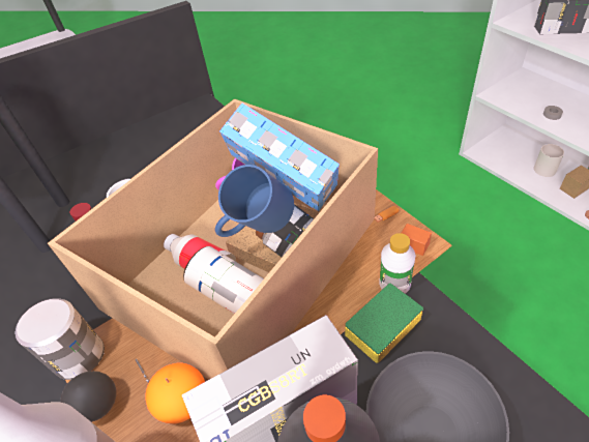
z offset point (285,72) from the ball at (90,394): 187.9 centimeters
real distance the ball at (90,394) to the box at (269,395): 31.6 centimeters
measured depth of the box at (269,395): 42.5 centimeters
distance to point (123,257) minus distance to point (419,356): 16.9 centimeters
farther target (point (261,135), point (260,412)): Point (261,135)
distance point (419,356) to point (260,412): 27.8 centimeters
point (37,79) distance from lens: 96.7 centimeters
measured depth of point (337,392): 46.9 centimeters
